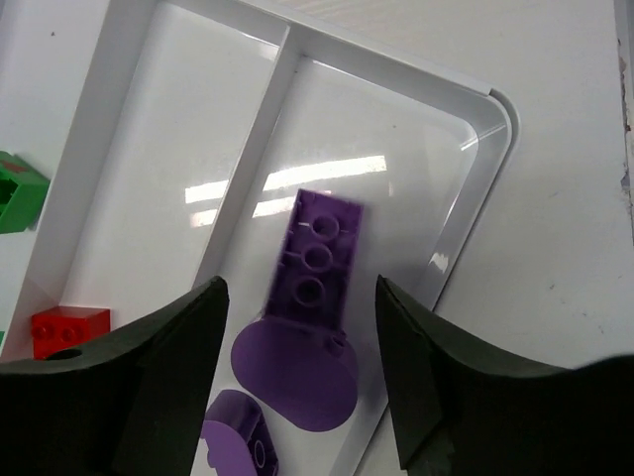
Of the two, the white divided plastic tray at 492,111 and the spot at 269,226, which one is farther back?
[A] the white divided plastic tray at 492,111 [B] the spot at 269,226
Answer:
B
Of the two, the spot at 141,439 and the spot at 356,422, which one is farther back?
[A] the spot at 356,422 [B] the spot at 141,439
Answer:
A
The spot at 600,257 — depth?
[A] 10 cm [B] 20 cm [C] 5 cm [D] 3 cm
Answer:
B
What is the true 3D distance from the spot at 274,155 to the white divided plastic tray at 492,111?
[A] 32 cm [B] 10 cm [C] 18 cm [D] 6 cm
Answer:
B
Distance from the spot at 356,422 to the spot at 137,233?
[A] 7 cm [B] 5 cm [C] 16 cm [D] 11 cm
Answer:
C
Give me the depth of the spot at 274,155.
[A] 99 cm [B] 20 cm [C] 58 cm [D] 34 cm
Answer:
B
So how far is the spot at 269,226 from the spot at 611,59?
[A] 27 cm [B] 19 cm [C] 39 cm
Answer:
B
